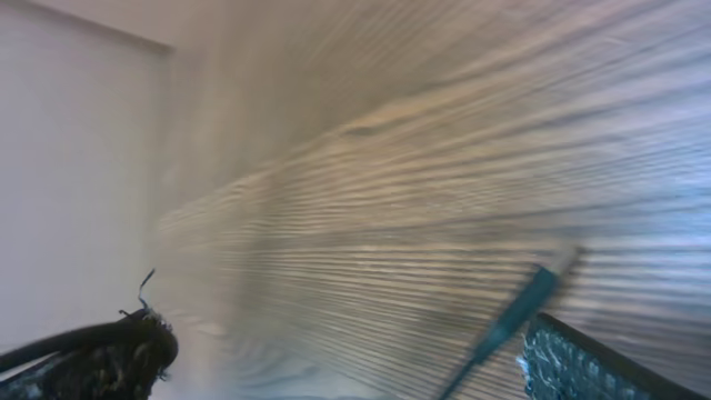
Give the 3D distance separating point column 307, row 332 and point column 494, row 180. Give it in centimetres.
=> 17.9 centimetres
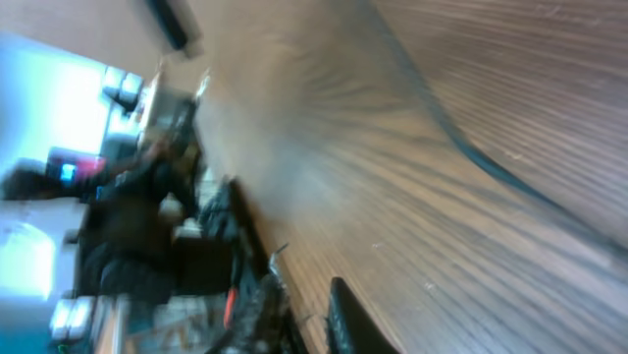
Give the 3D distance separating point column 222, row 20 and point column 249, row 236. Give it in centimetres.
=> 57.6 centimetres
